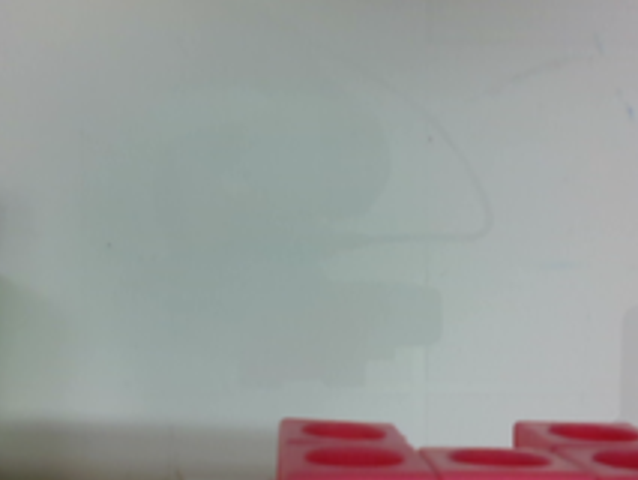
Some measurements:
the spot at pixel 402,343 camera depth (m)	0.296
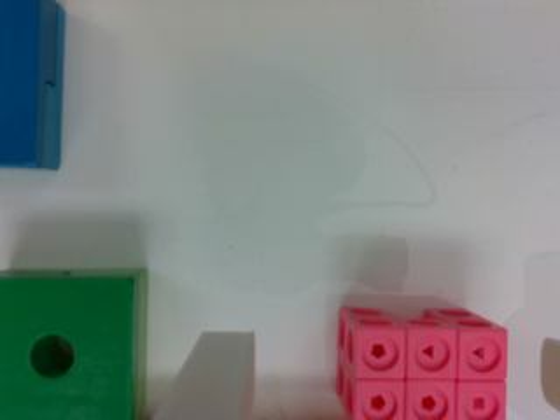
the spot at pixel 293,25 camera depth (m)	0.240
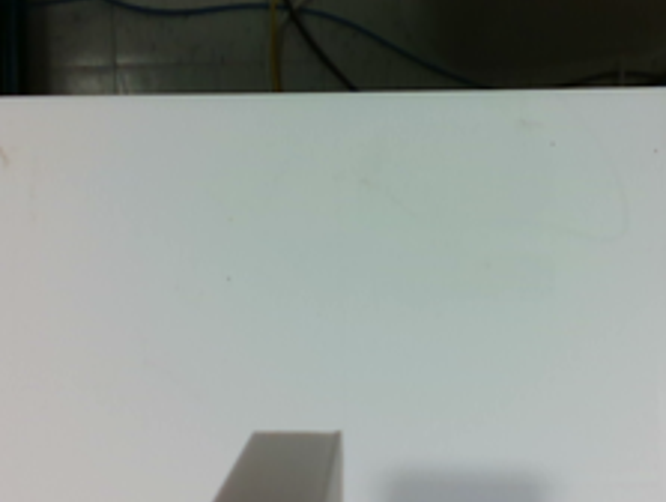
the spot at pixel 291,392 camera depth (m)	0.373
